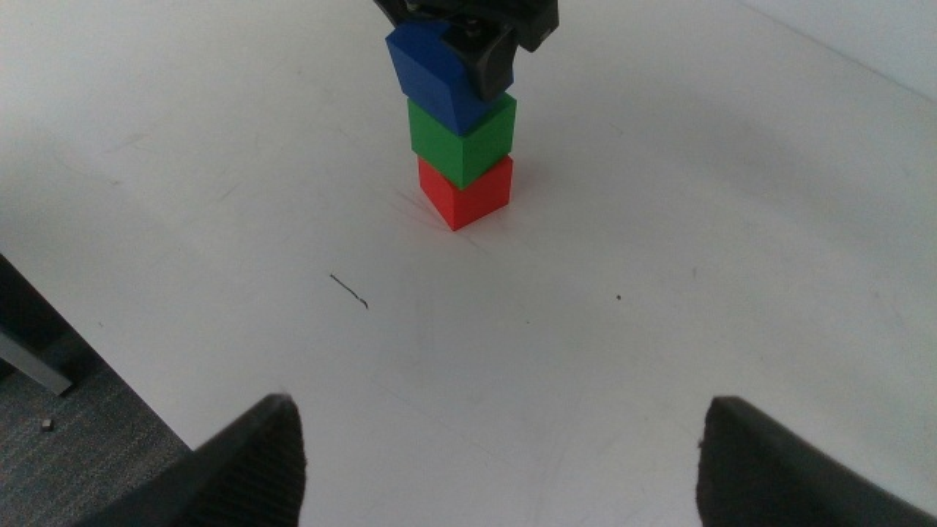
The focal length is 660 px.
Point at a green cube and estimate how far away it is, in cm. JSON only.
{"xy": [466, 154], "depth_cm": 41.0}
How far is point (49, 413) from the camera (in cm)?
119.1
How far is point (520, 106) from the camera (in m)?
0.548
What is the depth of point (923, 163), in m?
0.528
